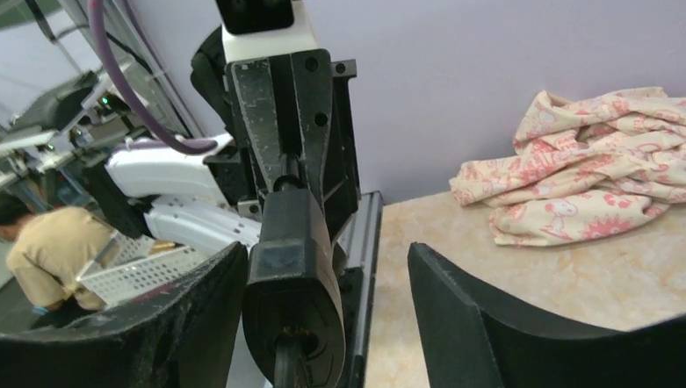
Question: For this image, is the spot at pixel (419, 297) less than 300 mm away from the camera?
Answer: yep

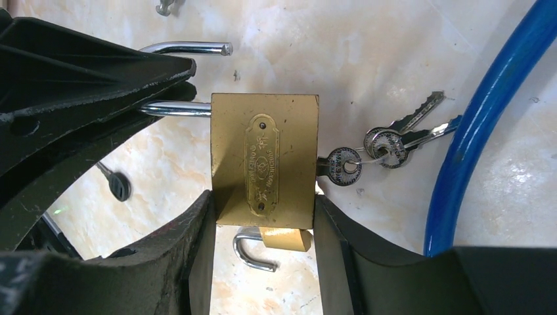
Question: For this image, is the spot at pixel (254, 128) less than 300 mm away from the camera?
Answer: yep

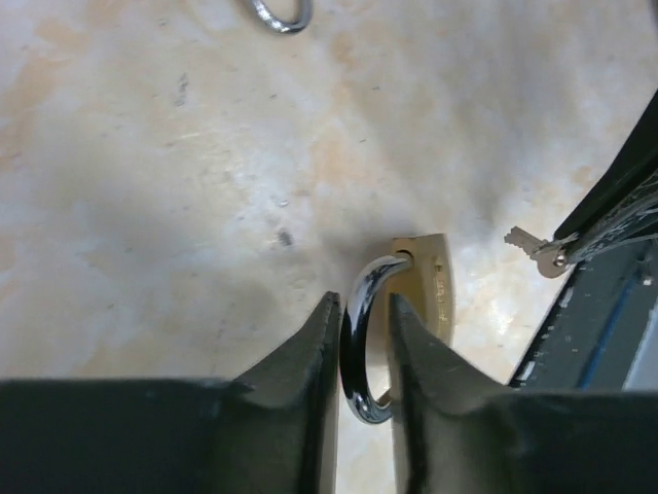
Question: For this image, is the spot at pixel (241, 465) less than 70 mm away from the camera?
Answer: yep

